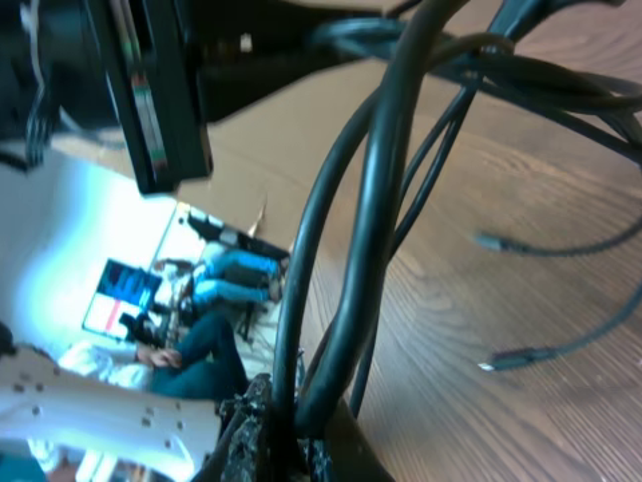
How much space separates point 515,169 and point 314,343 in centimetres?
39.8

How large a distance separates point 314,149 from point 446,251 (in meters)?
0.484

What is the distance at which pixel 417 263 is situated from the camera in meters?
0.526

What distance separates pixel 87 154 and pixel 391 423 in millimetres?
738

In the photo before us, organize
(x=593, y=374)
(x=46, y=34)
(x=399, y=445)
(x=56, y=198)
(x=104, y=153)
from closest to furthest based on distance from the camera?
(x=46, y=34) < (x=593, y=374) < (x=399, y=445) < (x=104, y=153) < (x=56, y=198)

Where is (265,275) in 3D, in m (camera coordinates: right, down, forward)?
(-0.478, 0.293, 3.726)

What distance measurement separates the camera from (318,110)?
87.4 cm

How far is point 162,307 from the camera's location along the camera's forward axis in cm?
264.9

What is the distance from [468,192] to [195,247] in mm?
3664

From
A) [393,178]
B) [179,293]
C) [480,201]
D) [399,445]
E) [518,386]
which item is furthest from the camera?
[179,293]

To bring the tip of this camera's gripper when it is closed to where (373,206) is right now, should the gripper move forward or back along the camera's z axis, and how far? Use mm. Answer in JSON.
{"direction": "back", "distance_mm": 34}

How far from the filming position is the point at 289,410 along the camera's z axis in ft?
0.246

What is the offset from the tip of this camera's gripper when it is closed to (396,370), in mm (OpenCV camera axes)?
(86, 108, 388)

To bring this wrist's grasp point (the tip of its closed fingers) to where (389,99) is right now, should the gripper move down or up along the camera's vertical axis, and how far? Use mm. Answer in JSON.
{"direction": "up", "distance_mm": 54}

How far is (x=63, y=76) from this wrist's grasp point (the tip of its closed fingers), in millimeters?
131

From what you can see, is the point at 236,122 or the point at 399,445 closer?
the point at 399,445

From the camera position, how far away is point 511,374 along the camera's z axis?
34.9 cm

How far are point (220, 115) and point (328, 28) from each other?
0.049m

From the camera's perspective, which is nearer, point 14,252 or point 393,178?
point 393,178

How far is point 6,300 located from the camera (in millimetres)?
3750

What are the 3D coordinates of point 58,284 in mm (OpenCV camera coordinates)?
(-2359, 391, 3803)

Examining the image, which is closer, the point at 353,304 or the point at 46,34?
the point at 353,304

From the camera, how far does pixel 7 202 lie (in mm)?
3543

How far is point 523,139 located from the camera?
0.444 m

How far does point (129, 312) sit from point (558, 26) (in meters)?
2.615

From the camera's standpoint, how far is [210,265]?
364.4cm

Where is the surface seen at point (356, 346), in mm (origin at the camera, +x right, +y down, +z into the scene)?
(5, 16, 66)
